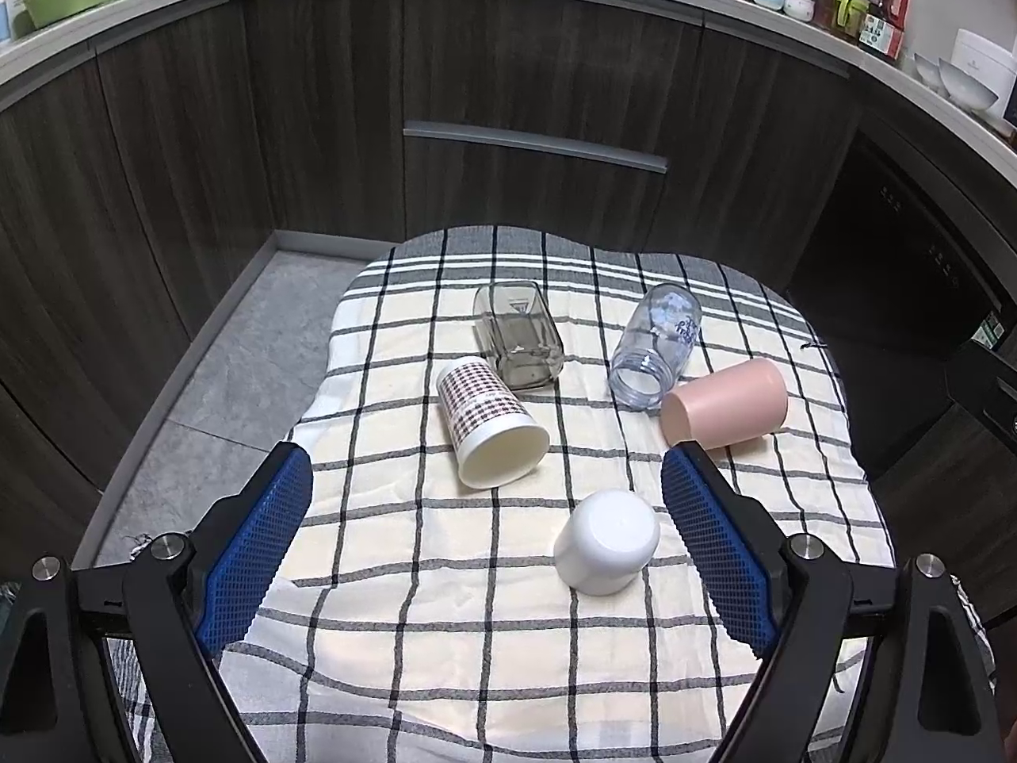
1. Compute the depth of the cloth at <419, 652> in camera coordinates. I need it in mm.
275 millimetres.
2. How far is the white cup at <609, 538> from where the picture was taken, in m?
0.288 metres.
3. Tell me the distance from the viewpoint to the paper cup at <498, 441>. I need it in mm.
345 millimetres.
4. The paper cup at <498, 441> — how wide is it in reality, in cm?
6.0 centimetres.
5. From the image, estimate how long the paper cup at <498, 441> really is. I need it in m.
0.106 metres.
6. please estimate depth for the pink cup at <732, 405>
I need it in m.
0.381 metres.
